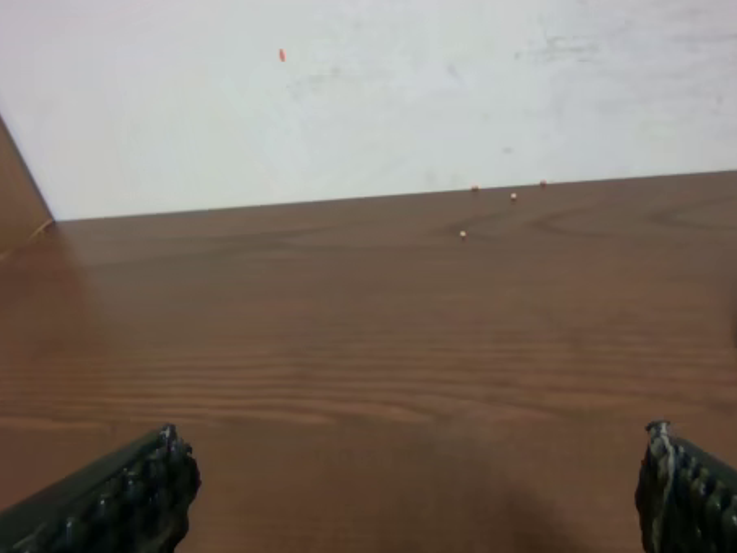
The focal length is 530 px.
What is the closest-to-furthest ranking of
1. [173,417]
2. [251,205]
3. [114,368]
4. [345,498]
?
1. [345,498]
2. [173,417]
3. [114,368]
4. [251,205]

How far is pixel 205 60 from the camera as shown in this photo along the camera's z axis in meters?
0.575

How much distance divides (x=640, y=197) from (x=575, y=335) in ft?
0.796

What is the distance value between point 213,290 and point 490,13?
1.225 ft

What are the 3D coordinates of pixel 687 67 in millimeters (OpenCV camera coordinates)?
(321, -211, 500)

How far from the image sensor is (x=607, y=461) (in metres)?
0.268

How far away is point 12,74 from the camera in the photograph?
615 mm

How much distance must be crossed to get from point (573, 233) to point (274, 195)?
1.152 feet

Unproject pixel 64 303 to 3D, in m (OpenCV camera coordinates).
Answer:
(-0.280, 0.025, 0.516)

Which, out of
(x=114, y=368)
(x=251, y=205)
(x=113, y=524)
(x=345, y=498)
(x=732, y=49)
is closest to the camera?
(x=113, y=524)

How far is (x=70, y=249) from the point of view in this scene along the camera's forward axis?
0.621 m

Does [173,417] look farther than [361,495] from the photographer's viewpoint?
Yes

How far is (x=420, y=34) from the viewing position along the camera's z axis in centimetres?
52.6

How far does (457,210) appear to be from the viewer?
555mm

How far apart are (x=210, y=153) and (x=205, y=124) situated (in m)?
0.034

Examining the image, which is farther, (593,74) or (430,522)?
(593,74)

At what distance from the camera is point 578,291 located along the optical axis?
39.8 centimetres

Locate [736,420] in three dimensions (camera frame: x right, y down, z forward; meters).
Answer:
(0.204, 0.080, 0.272)

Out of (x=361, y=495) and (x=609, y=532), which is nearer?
(x=609, y=532)

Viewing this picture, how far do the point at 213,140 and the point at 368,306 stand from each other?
1.038 ft

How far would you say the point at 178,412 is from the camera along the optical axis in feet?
1.181

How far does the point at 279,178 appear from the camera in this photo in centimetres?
63.3

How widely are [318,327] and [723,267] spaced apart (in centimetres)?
32.3
